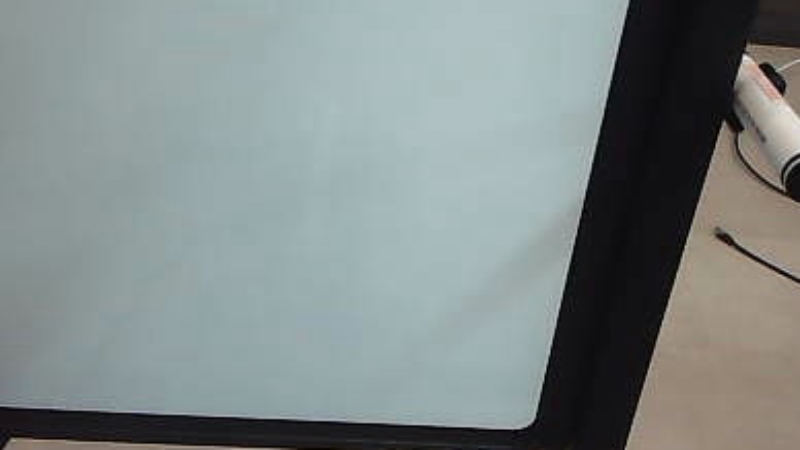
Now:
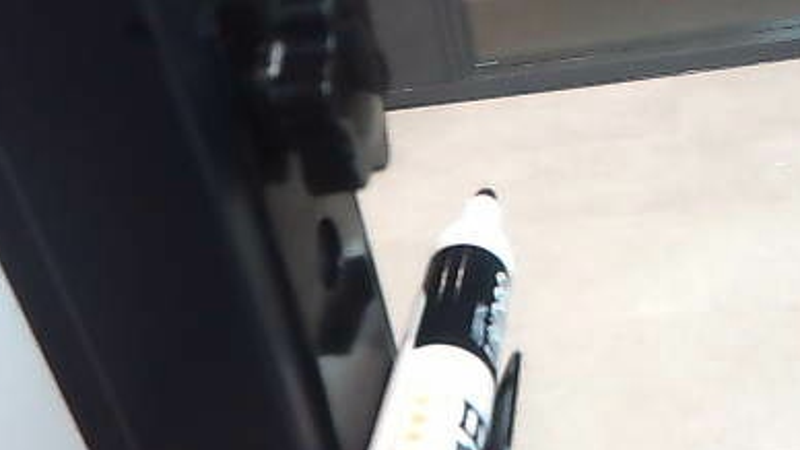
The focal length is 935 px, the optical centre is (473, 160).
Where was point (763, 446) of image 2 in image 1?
hidden
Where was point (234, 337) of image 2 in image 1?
[744, 14]
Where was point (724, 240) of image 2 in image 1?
hidden
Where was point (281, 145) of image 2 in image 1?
out of view
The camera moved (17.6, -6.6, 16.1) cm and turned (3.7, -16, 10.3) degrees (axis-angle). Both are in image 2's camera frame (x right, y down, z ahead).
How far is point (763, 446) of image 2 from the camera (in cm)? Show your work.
In image 1: hidden, so can't triangulate
Estimated depth ≈ 118.0 cm
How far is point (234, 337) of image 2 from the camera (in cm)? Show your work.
In image 1: (744, 14)
Lens distortion: small
With the camera's turn undone = (744, 14) rotated by (-3.7, 16, -10.3) degrees = (1024, -16)
Shift in x = 1024 - 234 = 790 px
Pixels from centre = 1024 - 473 = 551 px
Depth = (focal length · move right - pixels from centre · move ahead) / shift = (935 · 17.6 - 551 · 16.1) / 790 = (16456 - 8871.1) / 790 = 7584.9 / 790 = 9.6 cm
